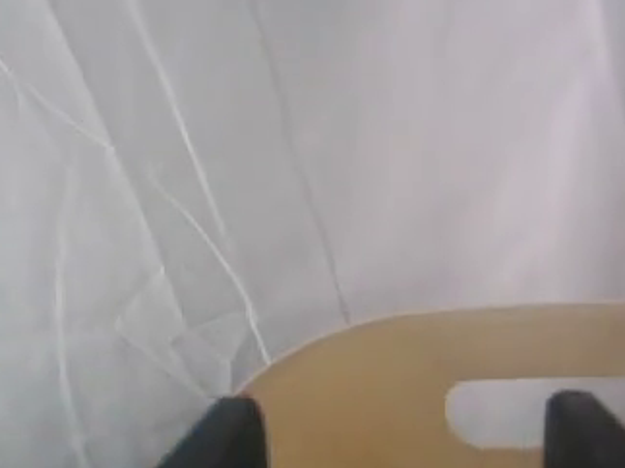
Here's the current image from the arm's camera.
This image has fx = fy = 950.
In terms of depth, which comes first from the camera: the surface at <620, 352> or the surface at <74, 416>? The closer one is the surface at <620, 352>.
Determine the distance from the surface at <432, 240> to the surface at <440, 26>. They're about 10.5 centimeters apart.
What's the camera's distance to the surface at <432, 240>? Its depth is about 45.5 centimeters.
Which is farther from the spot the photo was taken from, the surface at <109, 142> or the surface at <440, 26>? The surface at <109, 142>, it's more distant.
